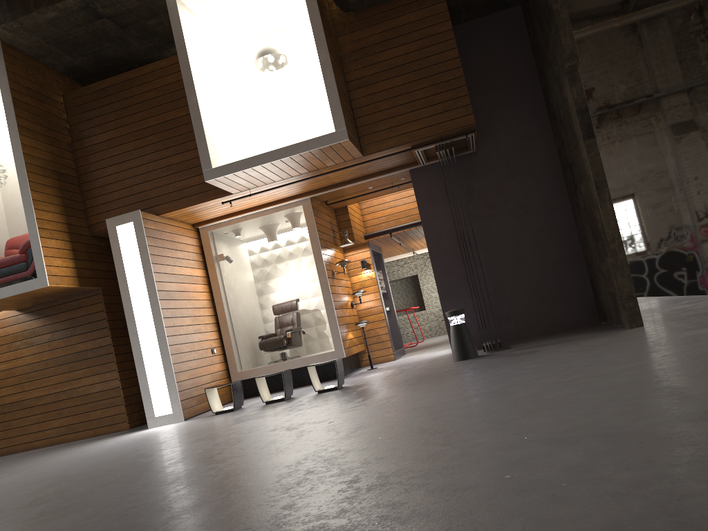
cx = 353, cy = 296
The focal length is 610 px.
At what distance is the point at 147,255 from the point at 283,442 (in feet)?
16.7

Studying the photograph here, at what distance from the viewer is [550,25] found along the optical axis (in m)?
7.69

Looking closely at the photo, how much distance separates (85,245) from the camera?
9.32 meters

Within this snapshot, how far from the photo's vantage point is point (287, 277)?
11.9 metres

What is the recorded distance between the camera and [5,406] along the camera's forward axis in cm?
980

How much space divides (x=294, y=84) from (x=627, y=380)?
24.3ft

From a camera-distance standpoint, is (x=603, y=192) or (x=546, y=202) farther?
(x=546, y=202)

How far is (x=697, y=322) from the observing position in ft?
20.8

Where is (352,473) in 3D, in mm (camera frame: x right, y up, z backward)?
(-5, -894, -3078)

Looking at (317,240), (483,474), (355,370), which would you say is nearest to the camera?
(483,474)

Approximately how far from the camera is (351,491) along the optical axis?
8.98 feet

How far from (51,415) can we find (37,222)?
124 inches

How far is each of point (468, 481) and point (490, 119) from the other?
8.12 m

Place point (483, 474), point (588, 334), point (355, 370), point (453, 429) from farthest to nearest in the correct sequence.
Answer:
point (355, 370) > point (588, 334) > point (453, 429) > point (483, 474)

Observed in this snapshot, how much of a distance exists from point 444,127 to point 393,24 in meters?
1.64

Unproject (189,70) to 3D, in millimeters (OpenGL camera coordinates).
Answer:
(-2185, 2997, -8149)

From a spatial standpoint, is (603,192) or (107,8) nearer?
(603,192)

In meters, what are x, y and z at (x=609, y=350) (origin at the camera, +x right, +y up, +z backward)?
(2.36, -0.51, -5.67)

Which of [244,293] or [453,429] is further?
[244,293]

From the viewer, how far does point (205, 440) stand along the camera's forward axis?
19.3 ft

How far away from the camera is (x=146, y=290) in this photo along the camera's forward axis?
28.7ft

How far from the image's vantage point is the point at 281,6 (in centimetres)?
909

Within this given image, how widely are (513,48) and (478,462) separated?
8.43m
